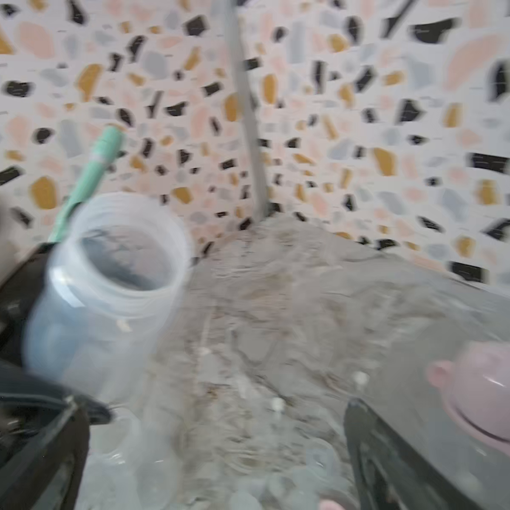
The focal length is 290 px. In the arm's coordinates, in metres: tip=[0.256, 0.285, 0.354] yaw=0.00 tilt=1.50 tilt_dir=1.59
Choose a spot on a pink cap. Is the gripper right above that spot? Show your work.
Pink cap: at (497, 393)
Spot straight below the gripper: below the image
Gap right in the image ≈ 0.185 m
Gap up in the image ≈ 0.088 m
Image right, in the arm's axes = (cos(yaw), sin(yaw)) = (cos(0.00), sin(0.00)) = (1.000, 0.000)
Image up, in the arm's axes = (-sin(yaw), cos(yaw)) = (0.000, 1.000)
Move = gap right · image right + gap up · image up = 0.185 · (1.000, 0.000) + 0.088 · (0.000, 1.000) = (0.185, 0.088) m
Goal = tip + move = (0.256, 0.285) + (0.185, 0.088) = (0.441, 0.373) m
Distance to move = √(0.185² + 0.088²) = 0.205 m
Lined up (within 0.02 m)? 0.205 ≥ 0.02, so no
